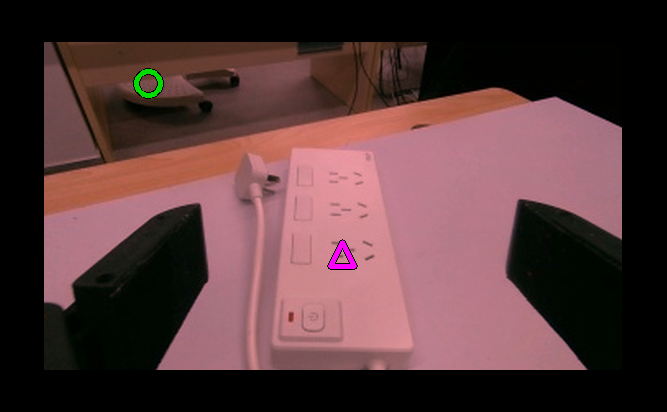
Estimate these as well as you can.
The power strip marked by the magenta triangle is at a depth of twenty-six centimetres.
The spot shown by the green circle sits one hundred sixty-nine centimetres from the camera.
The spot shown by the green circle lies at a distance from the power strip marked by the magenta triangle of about one hundred eighty-one centimetres.
